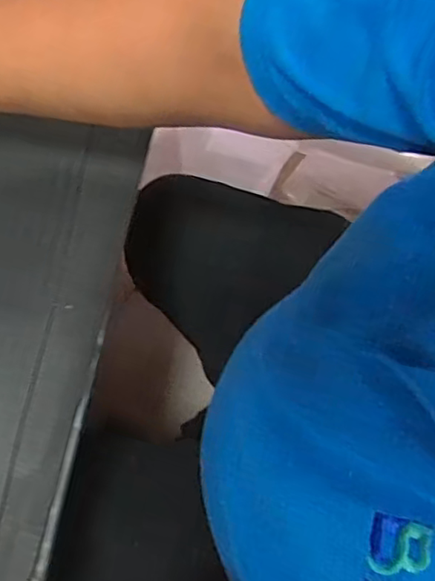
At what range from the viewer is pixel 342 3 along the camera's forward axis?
10.53 inches

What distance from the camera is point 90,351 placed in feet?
1.257

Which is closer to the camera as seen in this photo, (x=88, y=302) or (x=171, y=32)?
(x=171, y=32)

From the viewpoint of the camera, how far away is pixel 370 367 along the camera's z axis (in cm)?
25.3

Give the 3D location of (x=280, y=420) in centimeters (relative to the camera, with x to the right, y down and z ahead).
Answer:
(2.8, 6.3, 30.8)

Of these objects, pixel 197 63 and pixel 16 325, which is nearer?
pixel 197 63

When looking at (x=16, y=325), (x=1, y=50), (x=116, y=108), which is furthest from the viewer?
(x=16, y=325)

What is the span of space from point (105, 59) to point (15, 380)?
0.200m

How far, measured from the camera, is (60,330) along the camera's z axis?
380mm

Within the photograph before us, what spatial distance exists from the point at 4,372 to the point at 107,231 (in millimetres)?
120

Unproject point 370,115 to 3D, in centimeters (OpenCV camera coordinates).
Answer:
(6.7, -7.9, 28.1)

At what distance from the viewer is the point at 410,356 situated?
23.9 cm

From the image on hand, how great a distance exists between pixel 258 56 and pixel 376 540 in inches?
8.38

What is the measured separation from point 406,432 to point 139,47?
0.225 meters

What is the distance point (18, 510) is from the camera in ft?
1.132

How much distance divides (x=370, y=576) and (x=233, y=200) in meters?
0.479

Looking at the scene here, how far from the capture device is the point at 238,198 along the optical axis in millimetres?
664

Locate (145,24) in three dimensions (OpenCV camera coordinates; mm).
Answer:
(-39, -142, 309)

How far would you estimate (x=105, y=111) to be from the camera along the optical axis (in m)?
0.339

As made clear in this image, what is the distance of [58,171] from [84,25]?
5.31 inches

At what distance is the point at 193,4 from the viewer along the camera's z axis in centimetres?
30.8

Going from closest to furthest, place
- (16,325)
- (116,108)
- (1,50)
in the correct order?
(1,50) → (116,108) → (16,325)
